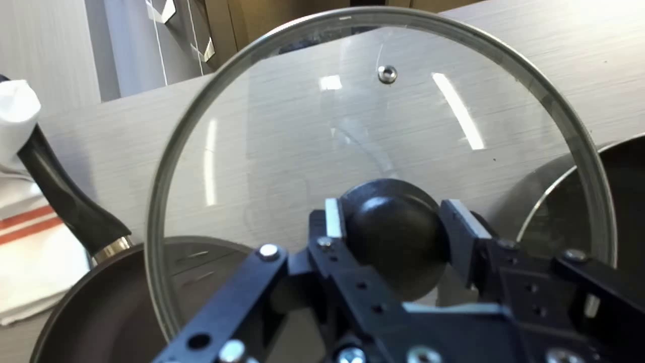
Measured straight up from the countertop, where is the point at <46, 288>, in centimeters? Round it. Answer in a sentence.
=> The point at <46, 288> is 3 cm above the countertop.
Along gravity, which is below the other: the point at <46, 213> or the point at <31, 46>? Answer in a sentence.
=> Of the point at <46, 213> and the point at <31, 46>, the point at <31, 46> is lower.
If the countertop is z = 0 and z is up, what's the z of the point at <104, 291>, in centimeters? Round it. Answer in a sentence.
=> Relative to the countertop, the height of the point at <104, 291> is 4 cm.
